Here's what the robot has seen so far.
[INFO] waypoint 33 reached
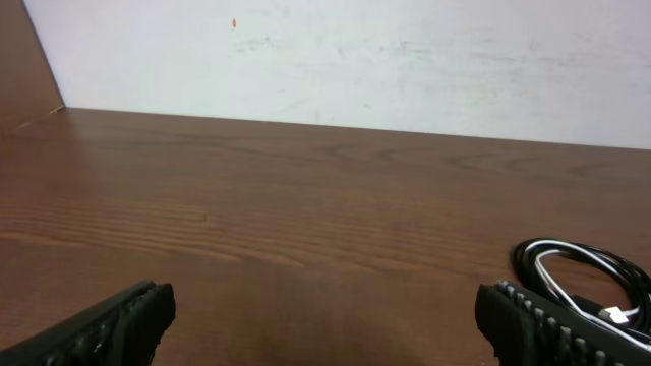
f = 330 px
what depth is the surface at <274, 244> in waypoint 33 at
13.7 in, roughly.
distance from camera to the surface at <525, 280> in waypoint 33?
Approximately 12.3 in.
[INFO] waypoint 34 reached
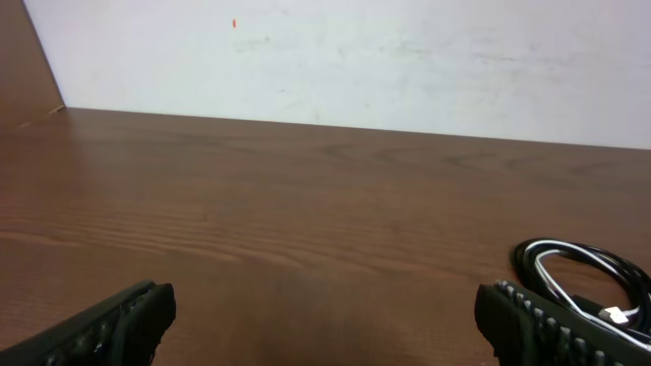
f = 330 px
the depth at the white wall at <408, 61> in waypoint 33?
Roughly 21.4 in.
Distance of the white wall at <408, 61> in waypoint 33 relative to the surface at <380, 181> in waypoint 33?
That's roughly 8.8 in.
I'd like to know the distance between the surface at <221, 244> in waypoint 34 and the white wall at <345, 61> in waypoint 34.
Best guess: 14.5 in.
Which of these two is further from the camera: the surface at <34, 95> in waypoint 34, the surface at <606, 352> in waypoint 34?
The surface at <34, 95> in waypoint 34.
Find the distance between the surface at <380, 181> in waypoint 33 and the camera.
I'd estimate 18.2 in.
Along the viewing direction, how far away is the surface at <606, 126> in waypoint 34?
Somewhere near 22.8 in.
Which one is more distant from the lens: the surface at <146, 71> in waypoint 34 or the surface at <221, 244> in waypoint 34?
The surface at <146, 71> in waypoint 34 is the more distant one.
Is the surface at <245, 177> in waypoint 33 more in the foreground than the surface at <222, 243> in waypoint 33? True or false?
False.
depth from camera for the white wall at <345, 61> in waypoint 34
Somewhere near 21.7 in.
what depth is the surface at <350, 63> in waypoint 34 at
The depth is 21.8 in.
